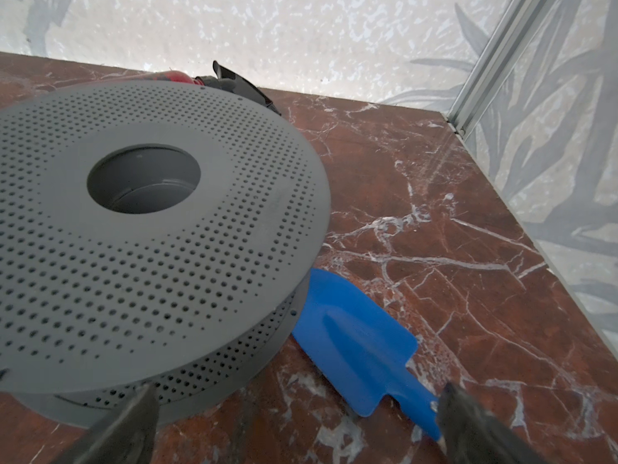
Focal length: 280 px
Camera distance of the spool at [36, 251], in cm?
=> 10.7 cm from the camera.
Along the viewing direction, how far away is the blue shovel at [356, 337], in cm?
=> It's 17.7 cm away.
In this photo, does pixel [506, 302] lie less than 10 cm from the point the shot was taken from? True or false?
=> False.
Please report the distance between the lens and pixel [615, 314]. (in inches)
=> Roughly 11.1 in.
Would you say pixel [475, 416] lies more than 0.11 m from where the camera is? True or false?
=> False.
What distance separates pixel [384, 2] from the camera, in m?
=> Maybe 0.363 m.
